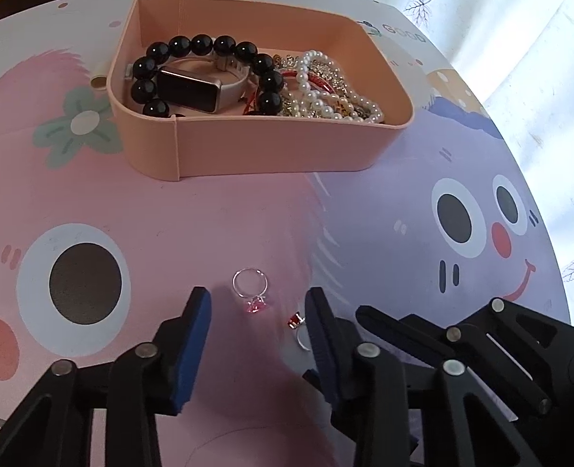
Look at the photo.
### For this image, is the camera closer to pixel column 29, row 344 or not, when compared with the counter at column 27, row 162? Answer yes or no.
Yes

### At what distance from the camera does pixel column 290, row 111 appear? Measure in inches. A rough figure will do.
Approximately 7in

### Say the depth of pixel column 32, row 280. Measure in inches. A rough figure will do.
Approximately 4in

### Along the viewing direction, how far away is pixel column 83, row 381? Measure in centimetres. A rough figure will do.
Approximately 6cm

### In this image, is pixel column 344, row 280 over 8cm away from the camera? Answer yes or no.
Yes

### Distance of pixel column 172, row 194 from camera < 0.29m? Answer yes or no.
Yes

